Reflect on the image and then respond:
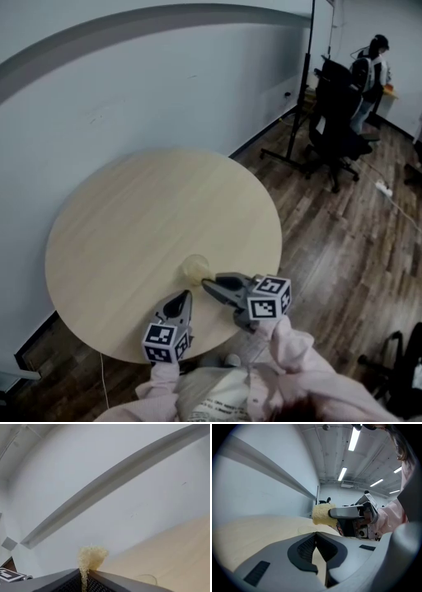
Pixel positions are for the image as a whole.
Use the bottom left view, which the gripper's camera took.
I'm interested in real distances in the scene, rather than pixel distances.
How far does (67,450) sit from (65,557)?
4.503ft

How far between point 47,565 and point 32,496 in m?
1.008

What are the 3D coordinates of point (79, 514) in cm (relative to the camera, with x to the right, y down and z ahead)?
(-28.6, 7.4, 101.9)

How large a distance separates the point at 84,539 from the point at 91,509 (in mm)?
332

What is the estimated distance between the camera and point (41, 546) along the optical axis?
1045 millimetres

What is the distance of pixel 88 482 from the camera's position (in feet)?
2.991

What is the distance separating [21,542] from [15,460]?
1.654m

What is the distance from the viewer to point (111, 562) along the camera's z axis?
65.0cm

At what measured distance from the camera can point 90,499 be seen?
1.030 metres

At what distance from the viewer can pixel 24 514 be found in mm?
1067

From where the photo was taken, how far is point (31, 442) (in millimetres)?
1261

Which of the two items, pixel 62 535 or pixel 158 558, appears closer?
pixel 158 558

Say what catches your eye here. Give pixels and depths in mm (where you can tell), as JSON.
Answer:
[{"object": "sponge", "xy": [90, 558]}, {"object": "cup", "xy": [148, 579], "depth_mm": 259}]

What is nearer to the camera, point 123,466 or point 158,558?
point 158,558

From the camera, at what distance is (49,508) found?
96.6cm

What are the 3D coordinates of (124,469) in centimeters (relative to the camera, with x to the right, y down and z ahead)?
(21.7, -41.5, 101.2)

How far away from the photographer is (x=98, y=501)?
1.006m
